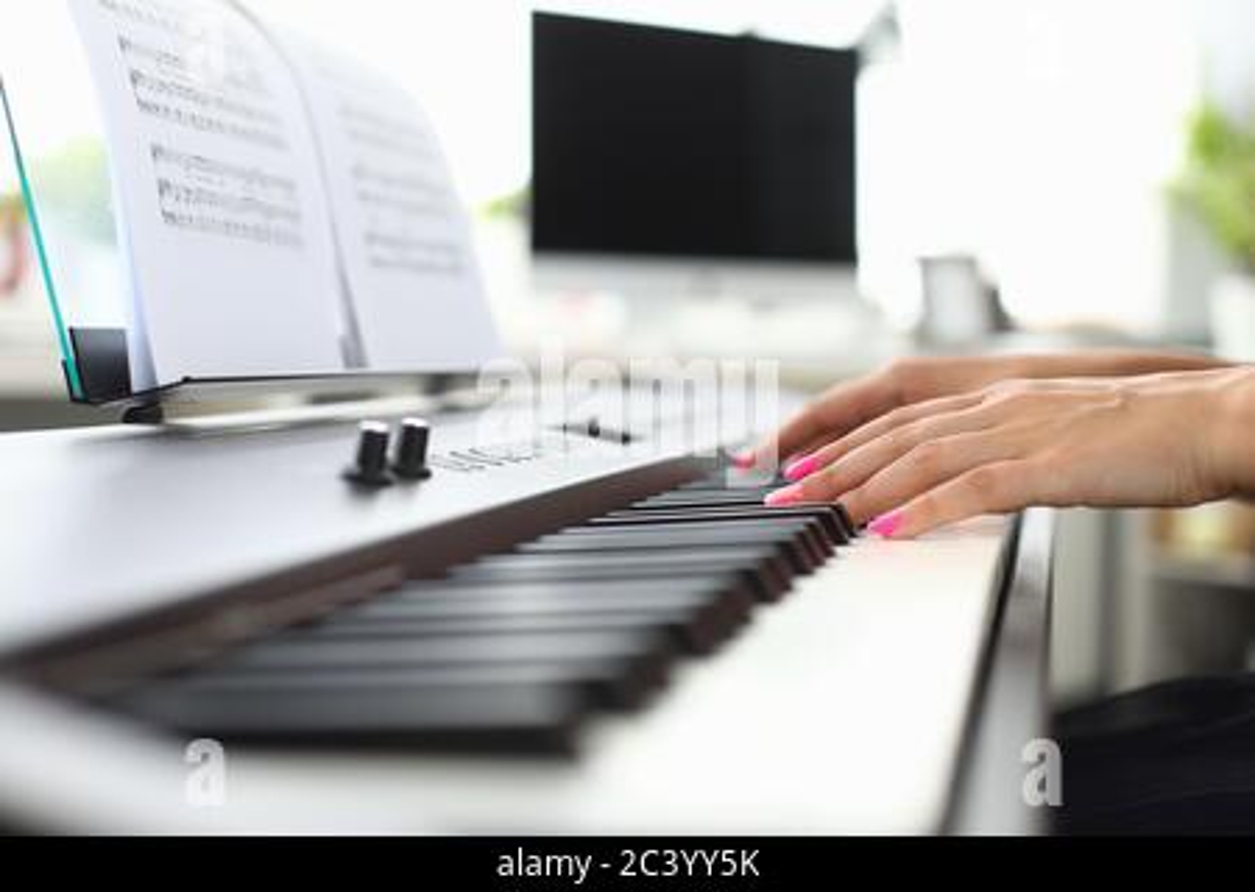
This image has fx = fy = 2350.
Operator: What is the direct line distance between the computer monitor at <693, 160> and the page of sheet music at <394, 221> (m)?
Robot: 1.28 m
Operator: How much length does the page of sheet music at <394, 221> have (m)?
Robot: 0.29 m
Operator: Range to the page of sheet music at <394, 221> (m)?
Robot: 1.89 m
